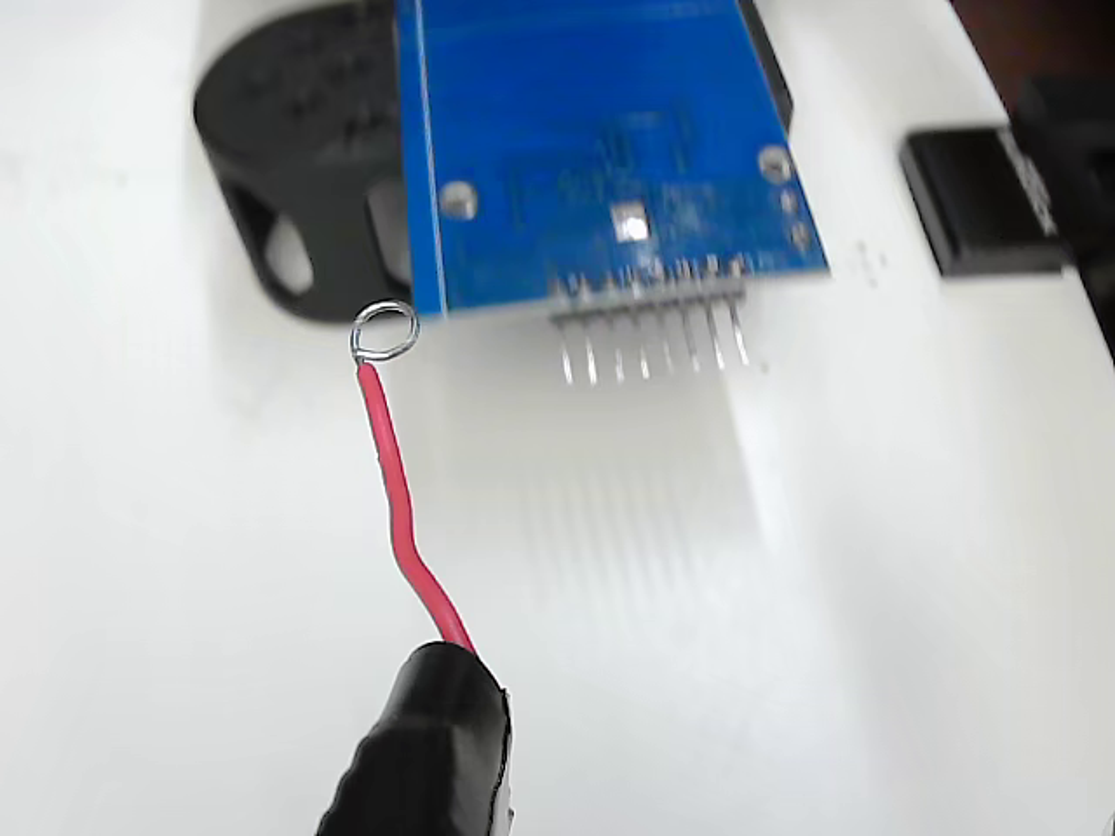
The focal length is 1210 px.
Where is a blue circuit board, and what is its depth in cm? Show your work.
Location: (605, 129)
Edges: (407, 157), (781, 128)
Apparent size = sqrt((781 - 407)^2 + (157 - 128)^2) = 375 px
Actual size: about 8.8 cm
Distance from the camera = focal length * actual size / apparent size = 1210 * 8.8 / 375 = 28.4 cm
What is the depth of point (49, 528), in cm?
30.1
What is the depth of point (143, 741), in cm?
27.2
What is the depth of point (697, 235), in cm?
25.9
